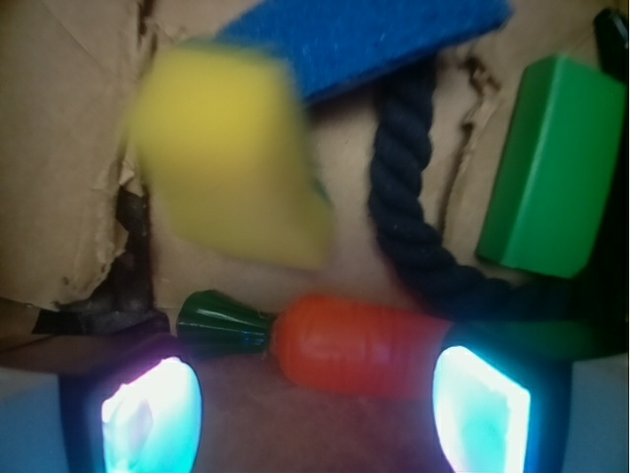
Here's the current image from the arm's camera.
I need to know if the flat blue sponge seen at [363, 38] is closer than 11 cm to the camera.
(a) Yes
(b) No
Answer: (a) Yes
Estimate the camera's range to the bright green block seen at [546, 168].
(a) 8.5 cm
(b) 4.8 cm
Answer: (a) 8.5 cm
Compute the depth of the orange carrot seen at [359, 346] in camera coordinates.
(a) 19.8 cm
(b) 9.2 cm
(c) 42.6 cm
(d) 4.3 cm
Answer: (b) 9.2 cm
What's the camera's distance to point [287, 39]?
(a) 1.9 cm
(b) 3.9 cm
(c) 1.0 cm
(d) 8.0 cm
Answer: (d) 8.0 cm
I'd like the distance from the camera to point [238, 270].
(a) 48.9 cm
(b) 11.3 cm
(c) 23.5 cm
Answer: (b) 11.3 cm
Length of the straight line joining the flat blue sponge seen at [363, 38] and the orange carrot seen at [359, 346]?
(a) 16.9 cm
(b) 7.9 cm
Answer: (b) 7.9 cm
Point [535, 237] vs point [201, 284]: is the first one farther from the camera?
(a) Yes
(b) No
Answer: (b) No
